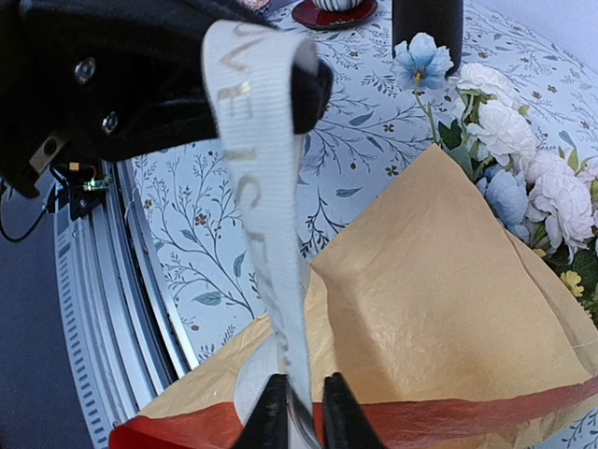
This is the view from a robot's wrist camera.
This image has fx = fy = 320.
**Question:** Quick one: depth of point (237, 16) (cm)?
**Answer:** Roughly 6.2 centimetres.

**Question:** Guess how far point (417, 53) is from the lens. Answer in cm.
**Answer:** The camera is 27.2 centimetres from point (417, 53).

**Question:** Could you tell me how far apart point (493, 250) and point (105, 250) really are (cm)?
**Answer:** Close to 41.7 centimetres.

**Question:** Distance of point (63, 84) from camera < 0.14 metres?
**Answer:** yes

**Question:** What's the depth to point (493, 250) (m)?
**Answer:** Roughly 0.167 metres.

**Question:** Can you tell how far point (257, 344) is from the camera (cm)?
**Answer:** I'd say 23.2 centimetres.

